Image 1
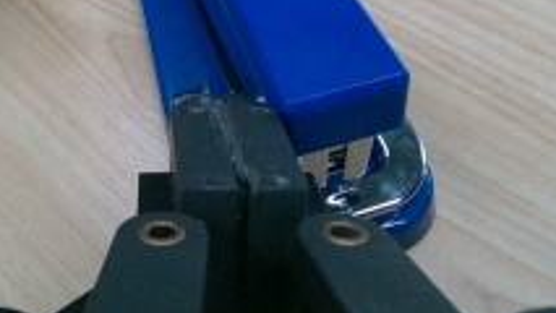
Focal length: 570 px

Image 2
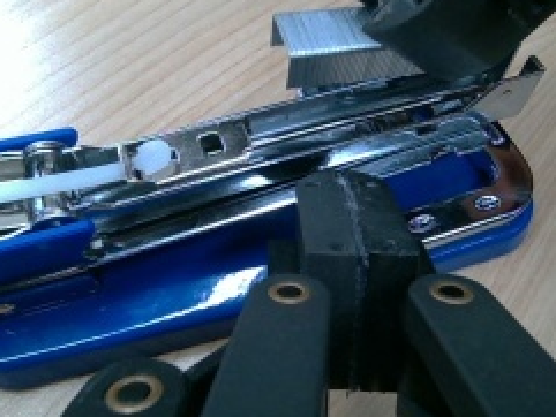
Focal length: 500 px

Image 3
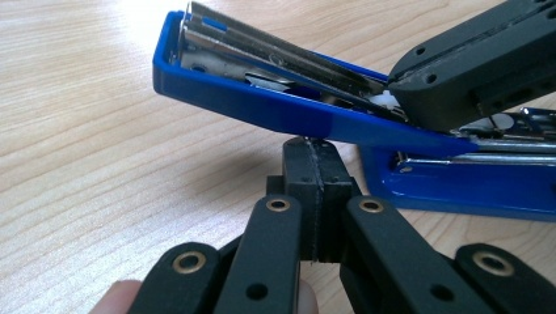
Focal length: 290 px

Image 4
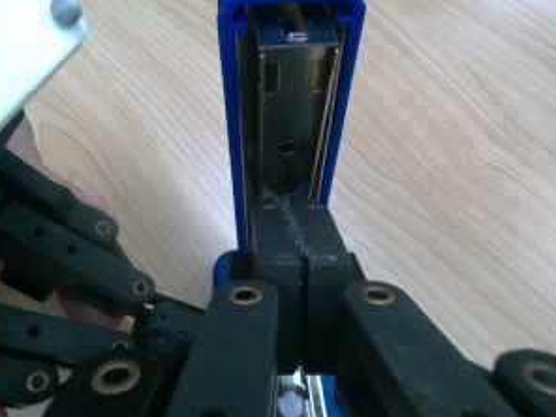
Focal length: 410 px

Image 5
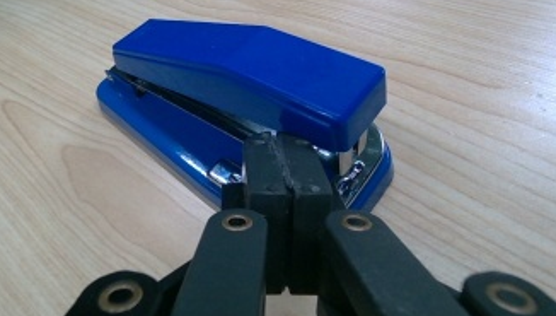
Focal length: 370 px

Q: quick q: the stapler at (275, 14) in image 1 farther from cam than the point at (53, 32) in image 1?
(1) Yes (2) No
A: (2) No
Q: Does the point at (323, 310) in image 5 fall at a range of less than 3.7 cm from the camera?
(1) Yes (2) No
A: (2) No
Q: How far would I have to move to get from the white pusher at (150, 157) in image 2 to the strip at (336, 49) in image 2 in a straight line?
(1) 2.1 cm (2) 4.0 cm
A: (2) 4.0 cm
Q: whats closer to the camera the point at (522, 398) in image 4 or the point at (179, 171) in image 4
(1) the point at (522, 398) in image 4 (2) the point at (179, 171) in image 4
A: (1) the point at (522, 398) in image 4
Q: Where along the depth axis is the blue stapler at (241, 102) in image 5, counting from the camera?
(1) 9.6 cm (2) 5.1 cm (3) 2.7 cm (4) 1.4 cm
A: (1) 9.6 cm
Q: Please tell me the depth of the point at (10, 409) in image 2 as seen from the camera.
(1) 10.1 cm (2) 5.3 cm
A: (1) 10.1 cm
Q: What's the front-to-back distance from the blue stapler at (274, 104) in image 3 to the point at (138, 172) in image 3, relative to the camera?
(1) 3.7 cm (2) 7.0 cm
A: (1) 3.7 cm
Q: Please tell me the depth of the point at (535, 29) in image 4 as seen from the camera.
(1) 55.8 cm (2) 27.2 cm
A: (2) 27.2 cm
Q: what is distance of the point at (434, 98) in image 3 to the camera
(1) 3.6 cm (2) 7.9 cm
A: (2) 7.9 cm
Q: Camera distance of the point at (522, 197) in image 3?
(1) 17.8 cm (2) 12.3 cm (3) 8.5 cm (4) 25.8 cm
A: (2) 12.3 cm
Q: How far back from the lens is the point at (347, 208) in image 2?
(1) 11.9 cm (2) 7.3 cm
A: (2) 7.3 cm
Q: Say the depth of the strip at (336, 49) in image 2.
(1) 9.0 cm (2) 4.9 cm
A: (1) 9.0 cm
